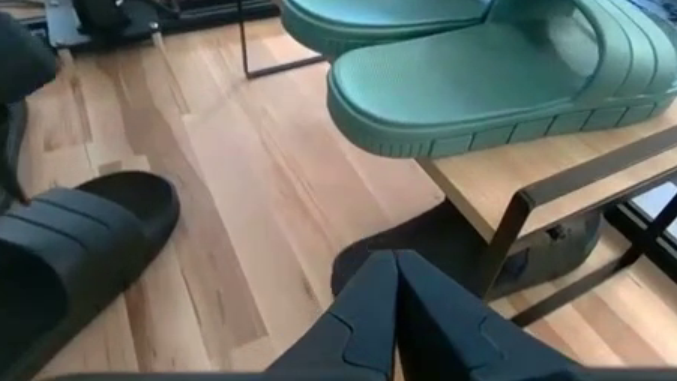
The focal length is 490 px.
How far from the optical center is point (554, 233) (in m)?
0.252

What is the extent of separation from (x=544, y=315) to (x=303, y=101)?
0.341 m

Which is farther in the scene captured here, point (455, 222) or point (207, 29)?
point (207, 29)

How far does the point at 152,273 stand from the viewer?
0.393 m

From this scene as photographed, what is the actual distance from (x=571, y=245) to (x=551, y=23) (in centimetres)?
16.9

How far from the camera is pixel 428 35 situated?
344mm

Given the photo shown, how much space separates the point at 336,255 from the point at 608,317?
0.220 metres

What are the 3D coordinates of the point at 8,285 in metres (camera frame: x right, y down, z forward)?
(-0.232, 0.067, 0.348)

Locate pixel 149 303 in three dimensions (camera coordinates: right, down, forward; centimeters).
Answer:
(-14.3, 8.6, 37.4)

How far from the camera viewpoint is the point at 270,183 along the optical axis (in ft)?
1.537

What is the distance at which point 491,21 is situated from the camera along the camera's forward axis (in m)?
0.348

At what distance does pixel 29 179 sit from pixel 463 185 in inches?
15.97

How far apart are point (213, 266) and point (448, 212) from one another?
0.202 meters

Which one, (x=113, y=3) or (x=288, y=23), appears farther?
(x=113, y=3)

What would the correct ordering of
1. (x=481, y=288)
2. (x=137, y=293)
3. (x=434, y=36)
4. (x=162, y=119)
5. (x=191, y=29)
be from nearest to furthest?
1. (x=481, y=288)
2. (x=434, y=36)
3. (x=137, y=293)
4. (x=162, y=119)
5. (x=191, y=29)

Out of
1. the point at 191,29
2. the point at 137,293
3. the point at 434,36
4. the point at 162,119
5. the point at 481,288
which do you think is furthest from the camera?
the point at 191,29

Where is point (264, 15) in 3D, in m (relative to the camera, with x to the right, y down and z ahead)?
(-0.105, -0.252, 0.704)

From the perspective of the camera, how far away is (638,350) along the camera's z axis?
357 mm

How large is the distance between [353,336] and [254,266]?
34.4 cm

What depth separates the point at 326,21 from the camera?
327 mm

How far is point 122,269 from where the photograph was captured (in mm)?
364

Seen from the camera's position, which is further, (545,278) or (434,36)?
(545,278)

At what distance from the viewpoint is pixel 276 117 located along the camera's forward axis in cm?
54.2
